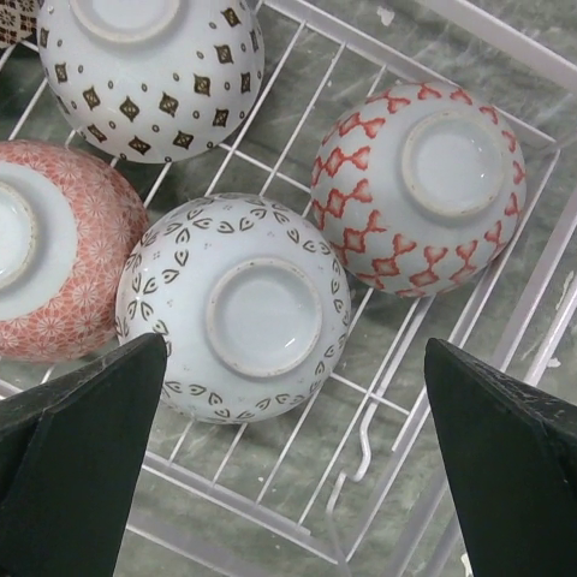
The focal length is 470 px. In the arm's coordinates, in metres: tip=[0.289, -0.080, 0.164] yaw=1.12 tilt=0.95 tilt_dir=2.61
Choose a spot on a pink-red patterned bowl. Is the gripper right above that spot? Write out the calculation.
Pink-red patterned bowl: at (28, 227)
Spot straight below the gripper: (289, 345)
Gap right in the picture ≈ -0.108 m
Gap up in the picture ≈ 0.048 m
Picture right, in the arm's axes = (cos(yaw), sin(yaw)) = (cos(1.12), sin(1.12)) = (0.436, 0.900)
Picture up, in the arm's axes = (-sin(yaw), cos(yaw)) = (-0.900, 0.436)
Move = gap right * picture right + gap up * picture up = -0.108 * (0.436, 0.900) + 0.048 * (-0.900, 0.436) = (-0.090, -0.076) m
New position = tip + move = (0.289, -0.080) + (-0.090, -0.076) = (0.199, -0.156) m
Length of the move = sqrt((-0.090)^2 + (-0.076)^2) = 0.118 m
Lined up (within 0.02 m)? 0.118 >= 0.02, so no
